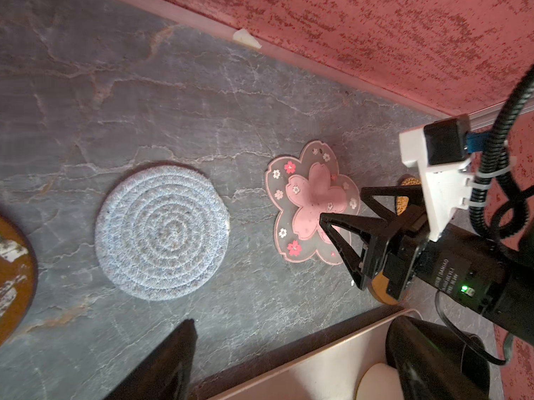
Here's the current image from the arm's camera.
If something struck the grey woven round on its left as seen in the photo, would the grey woven round move toward the edge or the middle of the frame?
a: the edge b: the middle
b
Is it true that the grey woven round is anywhere but the left half of the image?
a: yes b: no
b
